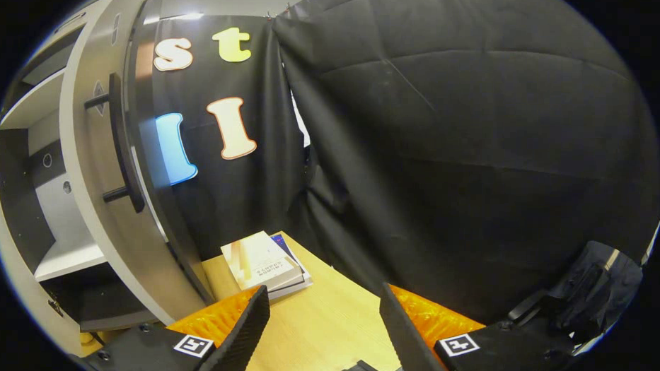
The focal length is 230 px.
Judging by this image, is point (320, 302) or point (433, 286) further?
point (433, 286)

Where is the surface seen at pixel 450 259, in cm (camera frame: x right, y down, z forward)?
(41.3, 28.1, 64.5)

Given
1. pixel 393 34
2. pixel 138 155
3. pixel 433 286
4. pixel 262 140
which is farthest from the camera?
pixel 262 140

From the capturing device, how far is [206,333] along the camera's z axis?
0.07m

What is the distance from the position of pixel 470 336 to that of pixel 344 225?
3.224 ft

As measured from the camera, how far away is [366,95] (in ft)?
2.24

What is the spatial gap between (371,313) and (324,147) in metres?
0.73

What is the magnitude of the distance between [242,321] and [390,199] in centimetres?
74.4

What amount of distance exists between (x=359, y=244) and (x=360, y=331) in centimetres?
56.2

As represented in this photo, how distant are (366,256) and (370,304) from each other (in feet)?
1.49

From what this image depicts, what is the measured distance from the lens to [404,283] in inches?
30.92

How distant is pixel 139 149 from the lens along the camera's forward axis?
0.27m

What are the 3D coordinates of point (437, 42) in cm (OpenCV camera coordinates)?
(30.1, -45.6, 45.2)

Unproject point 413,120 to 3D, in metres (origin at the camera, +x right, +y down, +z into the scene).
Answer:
(0.246, -0.219, 0.606)

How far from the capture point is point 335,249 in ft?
3.51

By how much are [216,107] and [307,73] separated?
43.0cm

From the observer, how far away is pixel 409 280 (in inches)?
30.19

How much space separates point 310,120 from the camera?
0.95m

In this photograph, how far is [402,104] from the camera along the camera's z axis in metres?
0.61

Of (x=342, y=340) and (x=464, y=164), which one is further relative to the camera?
(x=464, y=164)

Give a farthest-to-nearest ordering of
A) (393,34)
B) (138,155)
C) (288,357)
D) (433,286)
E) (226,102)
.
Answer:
(226,102)
(433,286)
(393,34)
(288,357)
(138,155)

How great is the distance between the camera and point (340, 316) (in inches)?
19.29
